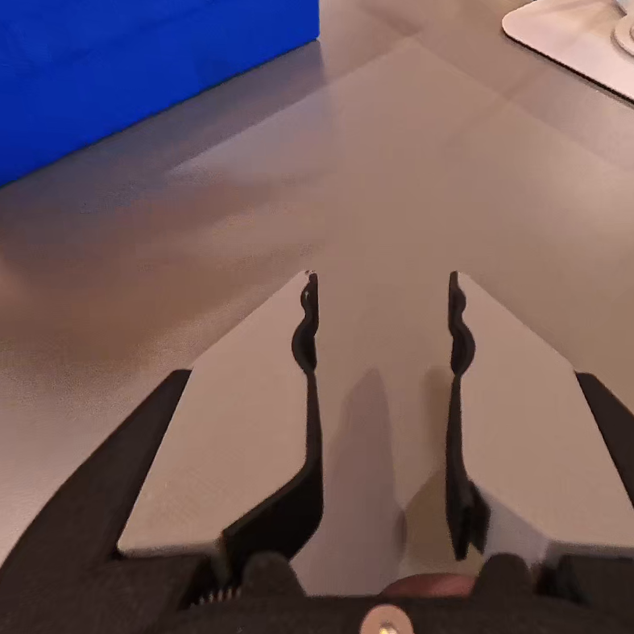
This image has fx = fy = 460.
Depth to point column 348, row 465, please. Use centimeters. 18.4 cm
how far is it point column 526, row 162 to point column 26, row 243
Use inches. 11.5 in
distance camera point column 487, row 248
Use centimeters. 23.6 cm
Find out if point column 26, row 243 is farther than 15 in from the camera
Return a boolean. false
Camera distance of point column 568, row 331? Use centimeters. 20.2 cm
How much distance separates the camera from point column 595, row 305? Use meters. 0.208 m
